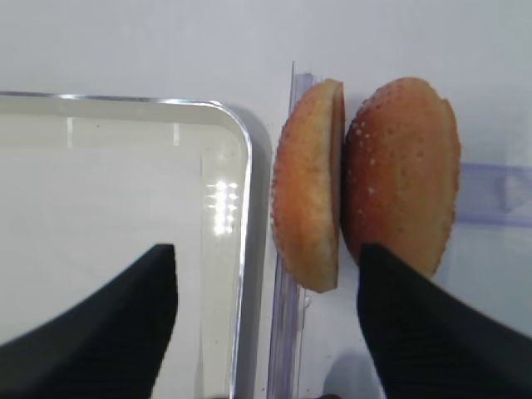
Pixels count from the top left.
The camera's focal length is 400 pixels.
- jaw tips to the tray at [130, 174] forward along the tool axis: 5.4 in
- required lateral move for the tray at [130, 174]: left
